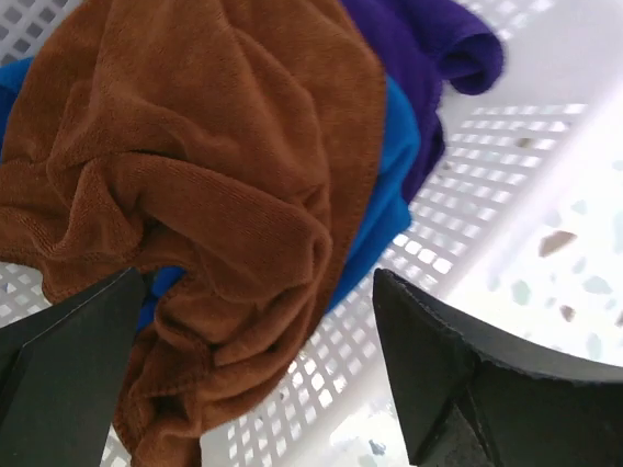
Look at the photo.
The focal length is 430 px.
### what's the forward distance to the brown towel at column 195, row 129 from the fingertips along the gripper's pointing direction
7.6 centimeters from the fingertips.

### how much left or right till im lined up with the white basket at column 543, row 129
13.3 centimeters to the right to line up with the white basket.

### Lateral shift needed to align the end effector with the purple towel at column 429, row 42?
It's 9.3 centimeters to the right.

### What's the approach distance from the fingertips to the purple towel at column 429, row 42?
14.4 centimeters more.

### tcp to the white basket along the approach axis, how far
7.8 centimeters forward.

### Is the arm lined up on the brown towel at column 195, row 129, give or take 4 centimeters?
yes

